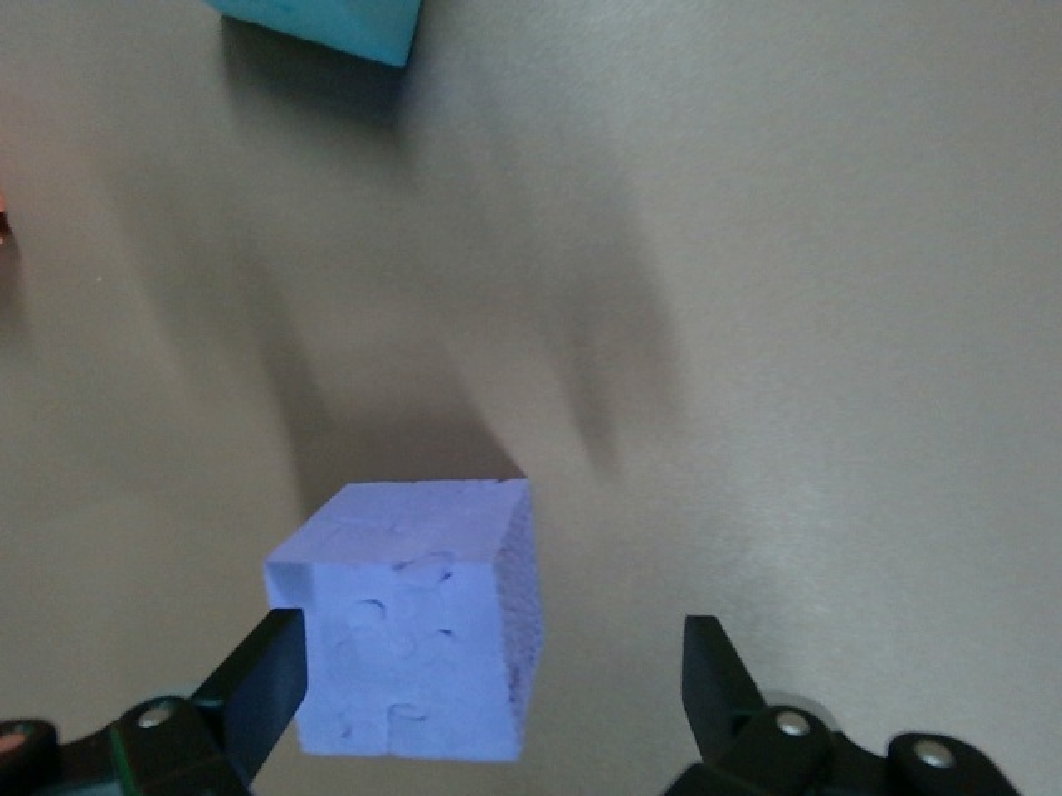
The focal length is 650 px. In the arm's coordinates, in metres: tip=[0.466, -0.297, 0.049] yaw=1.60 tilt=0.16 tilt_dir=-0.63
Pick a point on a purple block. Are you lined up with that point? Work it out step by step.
Purple block: pixel (417, 619)
Where the gripper would land: (495, 648)
Offset right in the image ≈ -0.020 m
Offset up in the image ≈ 0.009 m
Image right, in the arm's axes = (cos(yaw), sin(yaw)) = (cos(1.60), sin(1.60)) = (-0.029, 1.000)
Image up, in the arm's axes = (-sin(yaw), cos(yaw)) = (-1.000, -0.029)
Move = offset right · image right + offset up · image up = -0.020 · (-0.029, 1.000) + 0.009 · (-1.000, -0.029) = (-0.008, -0.020) m
Goal = tip + move = (0.466, -0.297) + (-0.008, -0.020) = (0.458, -0.317) m
Length of the move = √((-0.008)² + (-0.020)²) = 0.022 m
Lined up (within 0.02 m)? 0.022 ≥ 0.02, so no
